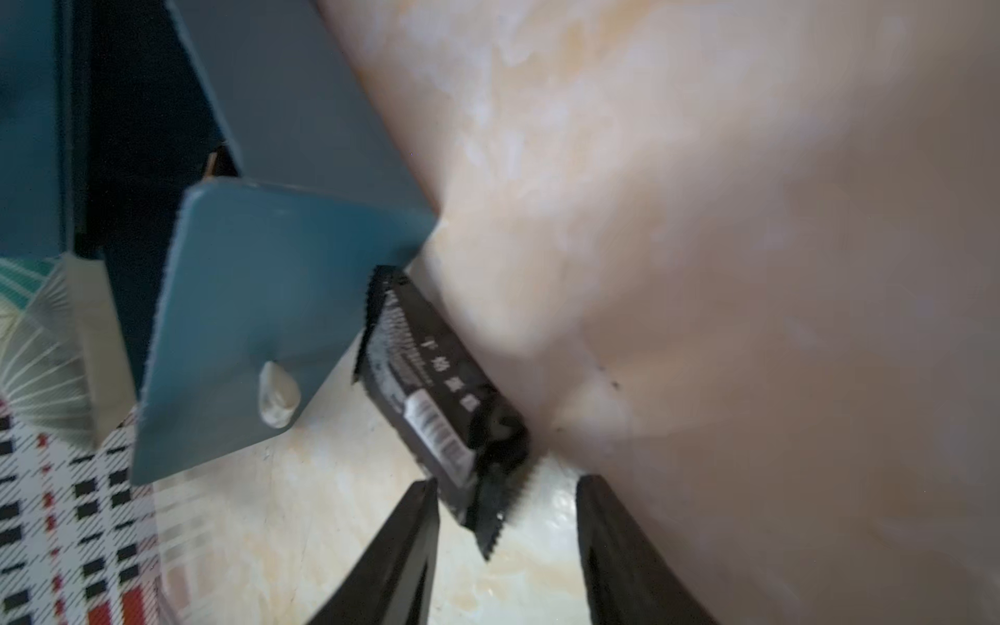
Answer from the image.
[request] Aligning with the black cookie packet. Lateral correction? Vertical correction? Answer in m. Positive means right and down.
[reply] (-0.013, -0.012)
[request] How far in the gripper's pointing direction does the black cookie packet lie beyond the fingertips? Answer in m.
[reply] 0.016
